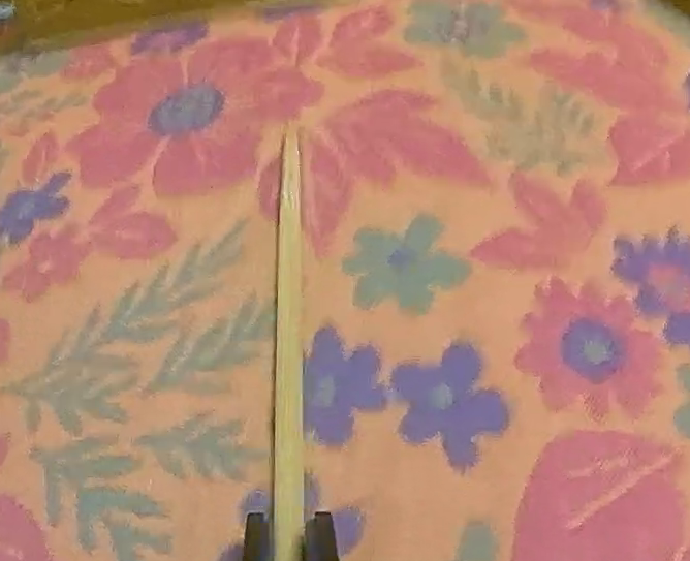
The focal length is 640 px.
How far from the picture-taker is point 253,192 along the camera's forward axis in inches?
7.98

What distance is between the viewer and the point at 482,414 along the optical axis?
145 millimetres

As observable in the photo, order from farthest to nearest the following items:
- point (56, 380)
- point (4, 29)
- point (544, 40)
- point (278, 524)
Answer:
1. point (4, 29)
2. point (544, 40)
3. point (56, 380)
4. point (278, 524)

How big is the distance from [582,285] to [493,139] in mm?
70

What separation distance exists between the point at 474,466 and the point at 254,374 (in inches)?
2.29

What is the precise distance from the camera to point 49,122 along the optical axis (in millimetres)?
249

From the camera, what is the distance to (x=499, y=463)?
0.445 ft

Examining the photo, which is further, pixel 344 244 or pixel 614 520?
pixel 344 244

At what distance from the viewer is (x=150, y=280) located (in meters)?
0.18

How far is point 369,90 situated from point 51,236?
0.13m

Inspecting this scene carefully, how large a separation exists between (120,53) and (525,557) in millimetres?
283

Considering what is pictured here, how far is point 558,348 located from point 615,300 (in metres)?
0.03

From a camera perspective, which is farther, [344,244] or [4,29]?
[4,29]

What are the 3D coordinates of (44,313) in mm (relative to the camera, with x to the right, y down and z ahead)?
(-89, 8, 173)

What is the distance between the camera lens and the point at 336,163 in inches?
8.30

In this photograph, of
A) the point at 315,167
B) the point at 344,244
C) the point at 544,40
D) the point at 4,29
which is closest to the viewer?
the point at 344,244

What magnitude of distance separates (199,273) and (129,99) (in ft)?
0.38

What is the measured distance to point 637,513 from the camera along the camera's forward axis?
0.410 ft

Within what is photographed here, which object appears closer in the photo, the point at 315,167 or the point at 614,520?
the point at 614,520

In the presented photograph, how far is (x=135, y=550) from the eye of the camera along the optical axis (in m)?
0.12

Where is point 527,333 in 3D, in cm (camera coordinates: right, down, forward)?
(4.8, 1.3, 16.0)

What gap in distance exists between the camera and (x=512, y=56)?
10.33 inches

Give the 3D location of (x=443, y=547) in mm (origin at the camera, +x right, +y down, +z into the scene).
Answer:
(21, 55, 123)
